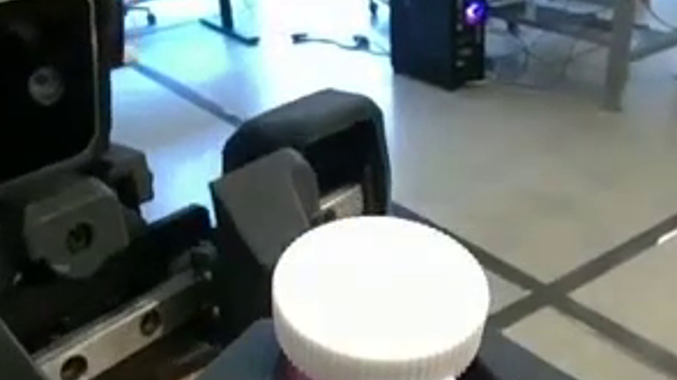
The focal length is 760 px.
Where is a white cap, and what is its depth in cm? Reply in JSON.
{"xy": [381, 295], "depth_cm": 8.9}
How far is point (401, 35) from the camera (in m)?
3.667
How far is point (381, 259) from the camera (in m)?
0.094
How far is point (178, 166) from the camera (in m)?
3.060
